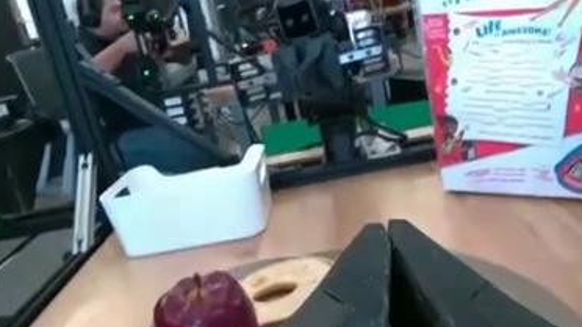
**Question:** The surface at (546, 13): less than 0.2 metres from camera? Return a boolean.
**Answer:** false

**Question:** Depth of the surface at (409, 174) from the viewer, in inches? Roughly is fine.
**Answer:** 28 inches

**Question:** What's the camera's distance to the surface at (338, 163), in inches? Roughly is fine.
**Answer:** 30 inches

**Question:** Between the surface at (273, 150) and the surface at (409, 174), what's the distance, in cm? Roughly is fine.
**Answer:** 143 centimetres

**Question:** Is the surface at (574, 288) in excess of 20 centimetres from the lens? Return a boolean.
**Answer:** true

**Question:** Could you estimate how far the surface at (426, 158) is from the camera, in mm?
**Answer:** 747 millimetres

